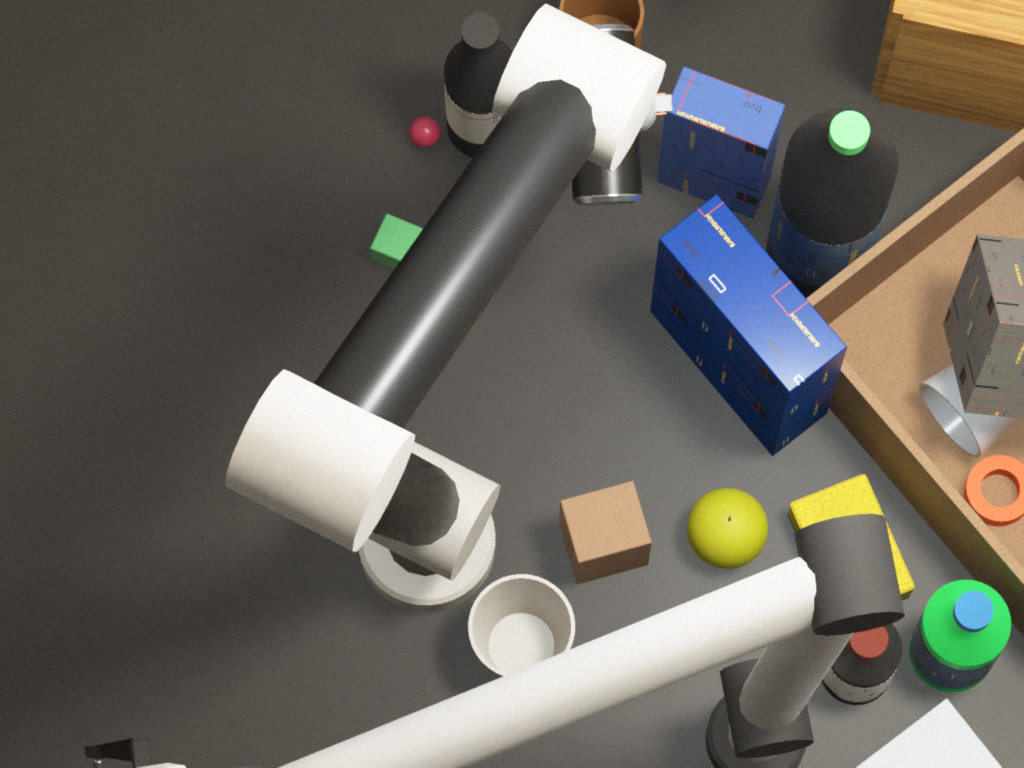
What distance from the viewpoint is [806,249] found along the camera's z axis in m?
3.179

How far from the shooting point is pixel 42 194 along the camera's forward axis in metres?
3.325

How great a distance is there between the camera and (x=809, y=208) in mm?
3084

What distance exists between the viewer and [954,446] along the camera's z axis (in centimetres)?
326.5

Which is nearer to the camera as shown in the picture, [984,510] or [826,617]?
[826,617]

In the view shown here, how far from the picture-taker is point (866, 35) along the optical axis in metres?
3.361

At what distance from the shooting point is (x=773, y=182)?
332.7 cm

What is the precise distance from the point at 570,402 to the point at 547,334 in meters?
0.061

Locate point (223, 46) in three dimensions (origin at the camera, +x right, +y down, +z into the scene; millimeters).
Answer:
(-244, -285, 3358)

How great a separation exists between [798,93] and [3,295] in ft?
2.253

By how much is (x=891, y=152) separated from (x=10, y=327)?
75.3 cm

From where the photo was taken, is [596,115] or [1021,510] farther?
[1021,510]

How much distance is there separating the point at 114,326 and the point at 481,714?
30.31 inches

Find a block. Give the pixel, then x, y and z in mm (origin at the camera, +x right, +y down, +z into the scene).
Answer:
(393, 240), at (-98, -118, 3280)

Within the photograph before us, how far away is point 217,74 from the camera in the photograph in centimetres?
335.2

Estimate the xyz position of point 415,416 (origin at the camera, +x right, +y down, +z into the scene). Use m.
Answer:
(-0.079, 0.027, 3.275)

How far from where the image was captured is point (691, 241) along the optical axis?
309.8 cm

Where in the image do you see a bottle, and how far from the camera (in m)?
(959, 635), 3.087 m
